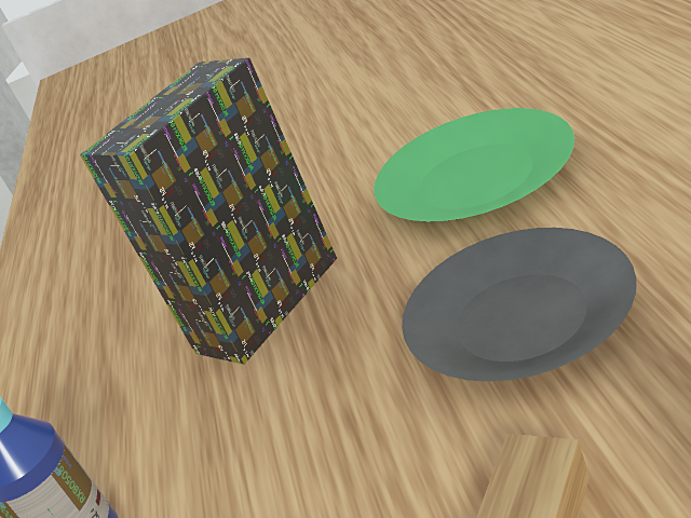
Question: From where this photo was taken, how far away is the bottle seen at 27,465?
Options: 110.0 centimetres | 56.6 centimetres
Answer: 56.6 centimetres

Question: Out of the box seen at 215,207 and the spot at 321,188, which one is the farther away?
Options: the box seen at 215,207 | the spot at 321,188
Answer: the spot at 321,188

Question: I'd like the distance from the camera to the plate seen at 474,164.
Options: 86.3 centimetres | 201.6 centimetres | 131.9 centimetres | 308.2 centimetres
Answer: 86.3 centimetres

Question: how far the spot at 321,188 from the plate seen at 474,164
Options: 17.1 centimetres | 8.0 centimetres | 3.8 centimetres
Answer: 17.1 centimetres

